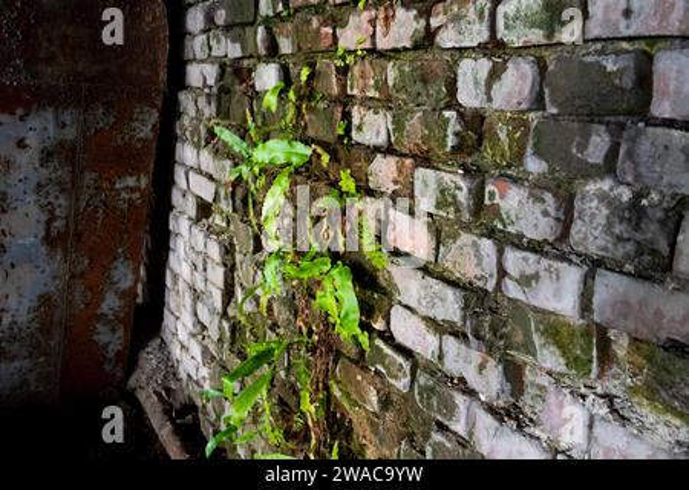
Which one is more in the foreground, the moss-covered brick at <607, 81> or the green leaf at <274, 205>?
moss-covered brick
The length of the green leaf at <274, 205> is what? (Unit: meters) Just the number.
0.2
is the green leaf at <274, 205> over 0.023 m wide
(yes/no)
Yes
